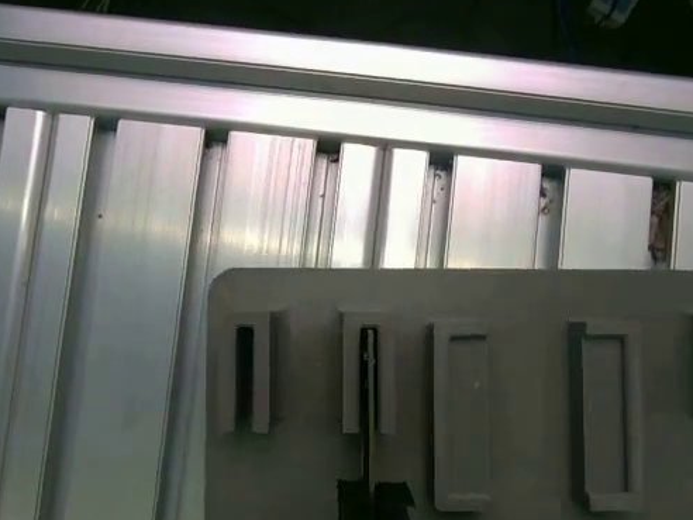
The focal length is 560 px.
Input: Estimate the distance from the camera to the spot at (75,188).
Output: 19.6 cm
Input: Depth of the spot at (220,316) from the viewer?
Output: 18.5 cm
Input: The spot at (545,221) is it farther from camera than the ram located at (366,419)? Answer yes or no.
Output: yes
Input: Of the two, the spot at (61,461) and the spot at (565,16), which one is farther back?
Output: the spot at (565,16)
